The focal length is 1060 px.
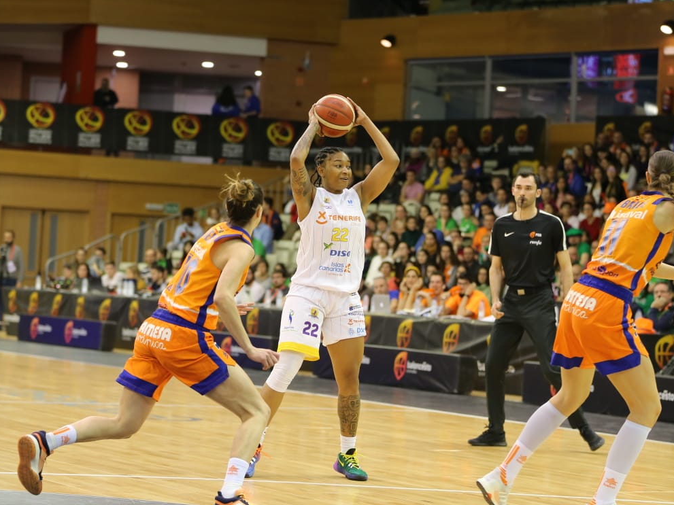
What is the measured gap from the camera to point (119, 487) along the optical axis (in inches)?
236

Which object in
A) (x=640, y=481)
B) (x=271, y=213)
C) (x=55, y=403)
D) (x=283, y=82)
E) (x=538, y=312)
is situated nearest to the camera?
(x=640, y=481)

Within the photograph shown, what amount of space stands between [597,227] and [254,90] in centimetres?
1623

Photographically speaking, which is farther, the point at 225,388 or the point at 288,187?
the point at 288,187

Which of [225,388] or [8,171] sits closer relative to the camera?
[225,388]

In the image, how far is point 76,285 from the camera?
20.3 metres

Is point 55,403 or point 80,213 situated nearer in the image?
point 55,403

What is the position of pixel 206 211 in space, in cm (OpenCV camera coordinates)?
(-298, -93, 2422)

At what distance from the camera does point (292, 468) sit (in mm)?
7095

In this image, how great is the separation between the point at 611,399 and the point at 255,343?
19.8 feet

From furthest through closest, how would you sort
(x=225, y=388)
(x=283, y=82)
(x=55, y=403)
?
(x=283, y=82) > (x=55, y=403) > (x=225, y=388)

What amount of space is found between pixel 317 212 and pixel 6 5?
71.3ft

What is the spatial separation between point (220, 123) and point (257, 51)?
287cm

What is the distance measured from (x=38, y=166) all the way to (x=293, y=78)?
651 centimetres

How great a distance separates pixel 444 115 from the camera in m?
24.8

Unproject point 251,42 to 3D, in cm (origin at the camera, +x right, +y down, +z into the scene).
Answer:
(-213, -523, 2638)

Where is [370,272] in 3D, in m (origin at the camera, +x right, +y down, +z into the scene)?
(0.54, 0.33, 17.15)

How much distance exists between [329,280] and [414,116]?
19.0 meters

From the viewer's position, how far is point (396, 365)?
14.0m

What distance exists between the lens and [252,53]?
26.4 m

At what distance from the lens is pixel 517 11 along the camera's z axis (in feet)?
78.4

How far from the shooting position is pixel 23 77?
31.3 m

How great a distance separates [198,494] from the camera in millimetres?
5918
